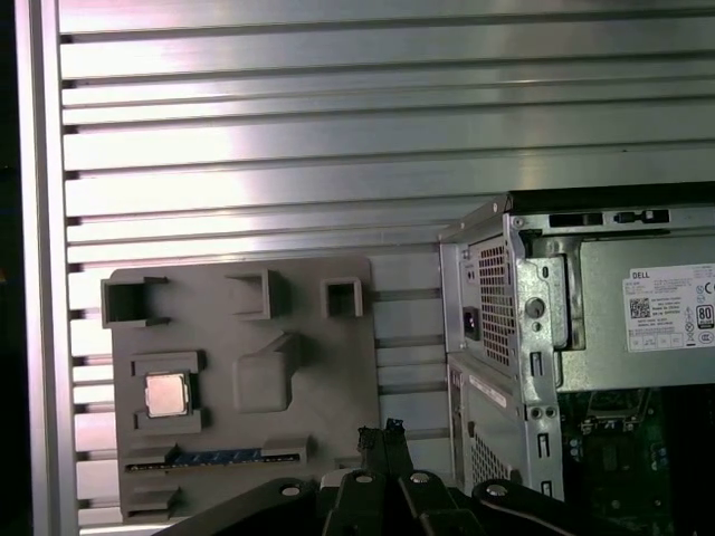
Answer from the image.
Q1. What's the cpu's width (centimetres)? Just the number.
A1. 3.4

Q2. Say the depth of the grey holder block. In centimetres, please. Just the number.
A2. 37.0

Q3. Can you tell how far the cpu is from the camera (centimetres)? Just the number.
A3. 35.3

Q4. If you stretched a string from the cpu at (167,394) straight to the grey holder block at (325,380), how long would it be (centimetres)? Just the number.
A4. 12.8

